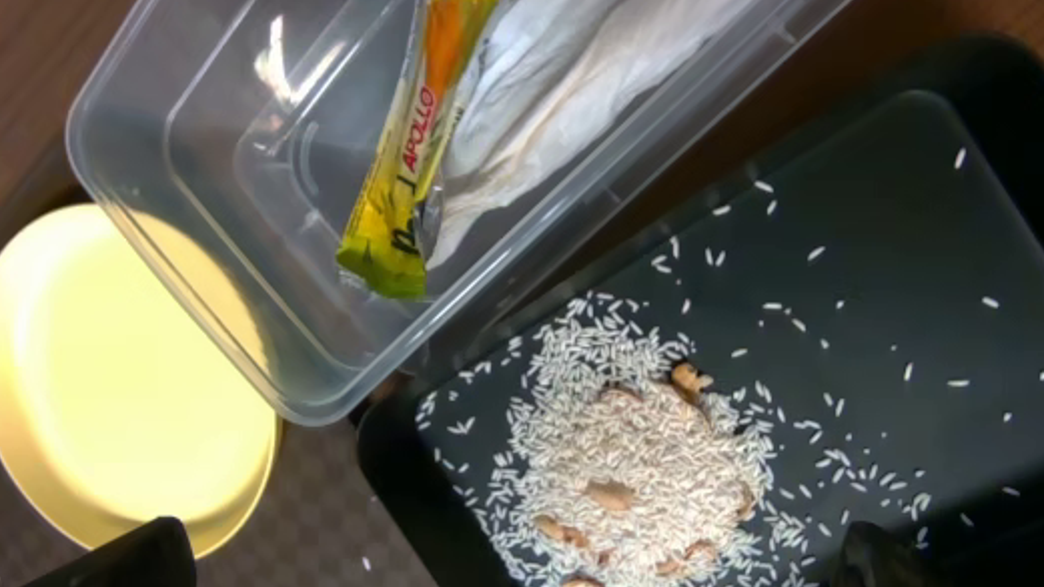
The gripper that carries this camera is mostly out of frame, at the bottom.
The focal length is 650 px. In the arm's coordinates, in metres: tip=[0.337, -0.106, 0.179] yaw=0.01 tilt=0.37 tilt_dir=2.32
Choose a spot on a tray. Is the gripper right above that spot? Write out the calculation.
Tray: pixel (962, 231)
Going straight down, the gripper lands at: (619, 355)
Error right in the image ≈ 0.122 m
Error up in the image ≈ 0.052 m
Image right, in the arm's axes = (cos(yaw), sin(yaw)) = (cos(0.01), sin(0.01)) = (1.000, 0.010)
Image up, in the arm's axes = (-sin(yaw), cos(yaw)) = (-0.010, 1.000)
Move = error right × image right + error up × image up = 0.122 × (1.000, 0.010) + 0.052 × (-0.010, 1.000) = (0.121, 0.053) m
Target = tip + move = (0.337, -0.106) + (0.121, 0.053) = (0.458, -0.053) m
Length of the move = √(0.121² + 0.053²) = 0.132 m
Lined up (within 0.02 m)? 0.132 ≥ 0.02, so no
